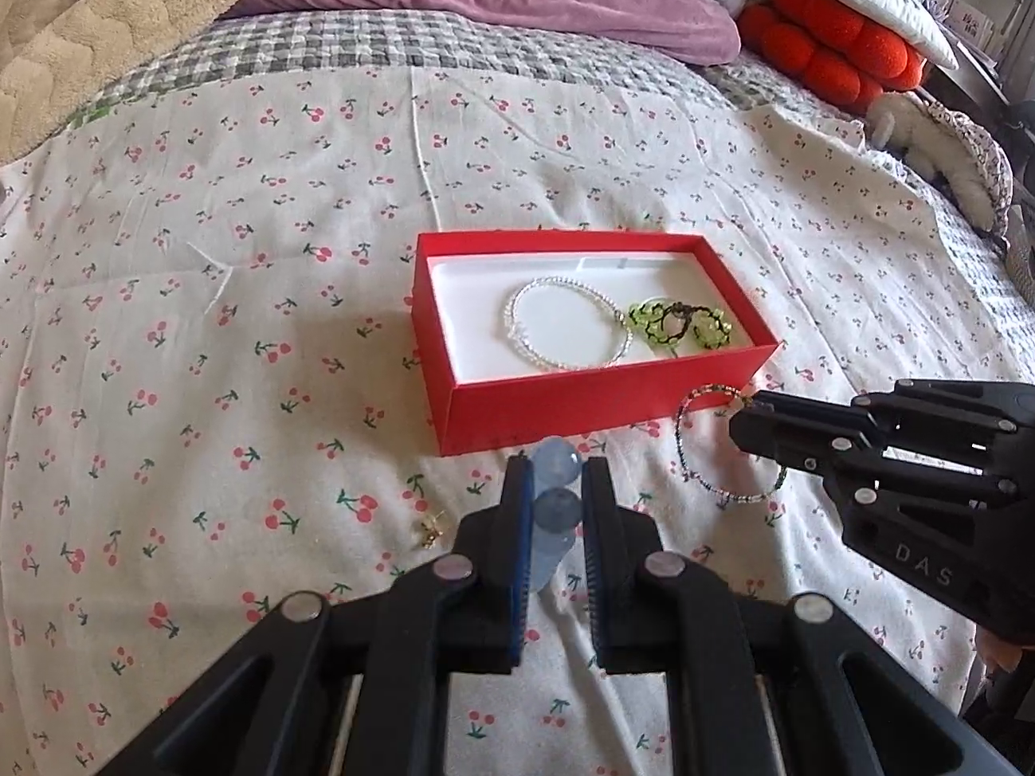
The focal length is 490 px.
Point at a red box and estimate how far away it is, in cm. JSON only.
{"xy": [519, 410], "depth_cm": 21.0}
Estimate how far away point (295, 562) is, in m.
0.167
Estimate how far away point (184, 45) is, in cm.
31.9
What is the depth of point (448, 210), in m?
0.319
